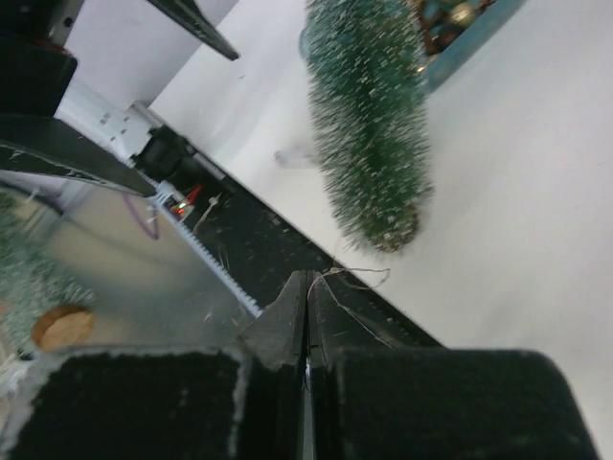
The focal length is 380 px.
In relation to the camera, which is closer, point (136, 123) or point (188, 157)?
point (136, 123)

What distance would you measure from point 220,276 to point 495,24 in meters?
0.586

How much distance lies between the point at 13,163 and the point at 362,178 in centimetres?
28.4

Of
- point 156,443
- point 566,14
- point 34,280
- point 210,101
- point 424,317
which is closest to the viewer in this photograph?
point 156,443

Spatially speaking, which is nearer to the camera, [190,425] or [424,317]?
[190,425]

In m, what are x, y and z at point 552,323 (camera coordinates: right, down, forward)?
(0.279, 0.105, 0.428)

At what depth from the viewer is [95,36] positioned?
0.741 meters

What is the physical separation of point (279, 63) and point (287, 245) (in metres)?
0.380

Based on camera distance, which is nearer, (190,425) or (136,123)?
(190,425)

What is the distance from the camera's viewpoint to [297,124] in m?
0.664

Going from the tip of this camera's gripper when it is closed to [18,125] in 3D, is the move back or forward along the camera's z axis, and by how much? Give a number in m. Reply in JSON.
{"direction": "forward", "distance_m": 0.046}

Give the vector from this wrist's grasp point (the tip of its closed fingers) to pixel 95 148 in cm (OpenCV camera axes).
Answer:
(-12.8, -6.8, 7.4)

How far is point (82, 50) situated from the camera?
741 millimetres

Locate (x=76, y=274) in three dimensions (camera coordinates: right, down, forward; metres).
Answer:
(-0.471, 0.084, 0.745)

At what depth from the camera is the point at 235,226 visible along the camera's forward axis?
637 mm

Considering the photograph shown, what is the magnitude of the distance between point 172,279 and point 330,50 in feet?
1.607

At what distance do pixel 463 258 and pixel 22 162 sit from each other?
0.462m

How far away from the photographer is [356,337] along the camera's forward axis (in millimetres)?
80

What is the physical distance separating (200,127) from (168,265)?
288 millimetres

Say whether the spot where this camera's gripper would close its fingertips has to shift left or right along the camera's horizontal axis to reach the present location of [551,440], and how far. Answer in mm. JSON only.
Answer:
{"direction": "right", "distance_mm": 20}

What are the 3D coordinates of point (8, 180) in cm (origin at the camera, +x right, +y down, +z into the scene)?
(-62.8, -10.8, 76.8)

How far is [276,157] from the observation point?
64.6cm

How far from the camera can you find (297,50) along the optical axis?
0.724 meters

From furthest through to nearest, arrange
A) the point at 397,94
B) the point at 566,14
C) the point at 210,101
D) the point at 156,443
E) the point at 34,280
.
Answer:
the point at 210,101, the point at 34,280, the point at 566,14, the point at 397,94, the point at 156,443

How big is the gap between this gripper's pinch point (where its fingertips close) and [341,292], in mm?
393

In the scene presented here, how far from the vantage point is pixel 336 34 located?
0.961 ft

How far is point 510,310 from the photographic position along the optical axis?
0.447m
